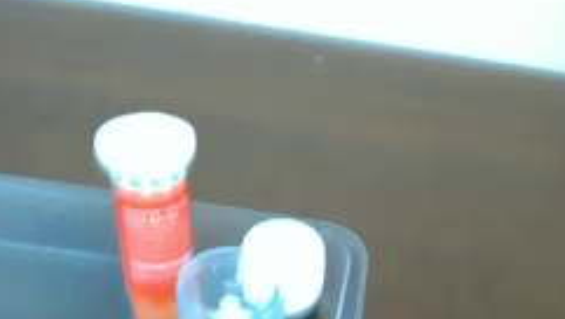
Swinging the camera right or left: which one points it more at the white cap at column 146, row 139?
Left
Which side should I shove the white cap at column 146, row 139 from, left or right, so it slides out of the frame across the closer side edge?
Right
